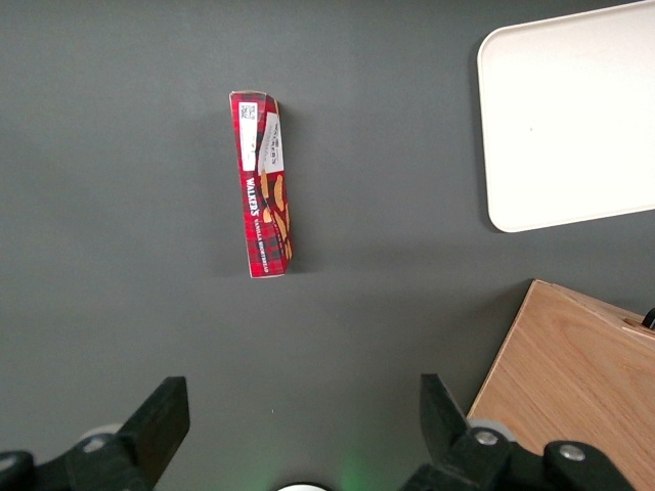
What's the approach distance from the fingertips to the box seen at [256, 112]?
29.5 cm along the approach axis.
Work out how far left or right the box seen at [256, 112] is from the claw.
I'd say 6.6 cm left.
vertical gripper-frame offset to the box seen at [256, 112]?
15.6 cm up relative to the gripper axis.
